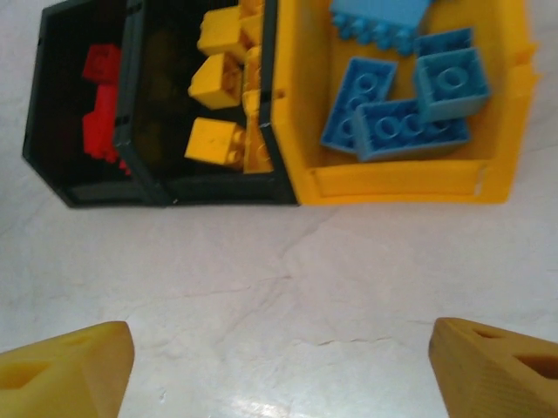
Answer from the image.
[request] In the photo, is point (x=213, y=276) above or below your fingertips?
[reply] Point (x=213, y=276) appears above the fingertips in the photo.
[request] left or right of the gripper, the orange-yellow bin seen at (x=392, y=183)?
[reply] To center on the orange-yellow bin seen at (x=392, y=183), the arm must translate right.
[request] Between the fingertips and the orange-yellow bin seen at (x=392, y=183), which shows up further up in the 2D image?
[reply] In the 2D image, the orange-yellow bin seen at (x=392, y=183) appears further up.
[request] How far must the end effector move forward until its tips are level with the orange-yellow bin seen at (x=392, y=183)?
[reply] In the pointing direction, the distance still to close between the jaws and the orange-yellow bin seen at (x=392, y=183) is 11.9 centimetres.
